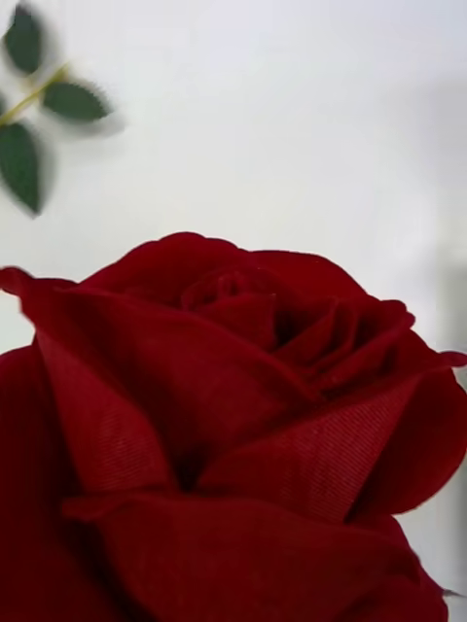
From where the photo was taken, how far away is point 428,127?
0.259 meters

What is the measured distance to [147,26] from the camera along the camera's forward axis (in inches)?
9.75

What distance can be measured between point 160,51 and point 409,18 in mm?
167

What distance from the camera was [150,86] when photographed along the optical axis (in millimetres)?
252

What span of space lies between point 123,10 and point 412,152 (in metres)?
0.214

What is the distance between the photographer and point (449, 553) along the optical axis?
0.291 m

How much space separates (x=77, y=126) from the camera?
0.253 meters

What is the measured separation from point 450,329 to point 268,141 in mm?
187

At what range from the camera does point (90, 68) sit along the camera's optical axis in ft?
0.818

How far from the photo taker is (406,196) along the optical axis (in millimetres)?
264

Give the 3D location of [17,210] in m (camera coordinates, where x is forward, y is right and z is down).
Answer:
(0.258, -0.143, -0.069)

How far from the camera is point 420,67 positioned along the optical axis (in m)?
0.255

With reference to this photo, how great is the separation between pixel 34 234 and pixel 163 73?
13.9 centimetres

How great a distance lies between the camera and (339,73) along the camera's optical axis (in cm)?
25.4

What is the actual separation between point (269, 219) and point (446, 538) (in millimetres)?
276

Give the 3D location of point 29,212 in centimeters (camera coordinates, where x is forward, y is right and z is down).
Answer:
(25.7, -13.4, -6.8)

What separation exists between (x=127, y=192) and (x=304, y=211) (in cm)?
12.1

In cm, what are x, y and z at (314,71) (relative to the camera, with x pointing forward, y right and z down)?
(25.3, 5.8, -16.1)
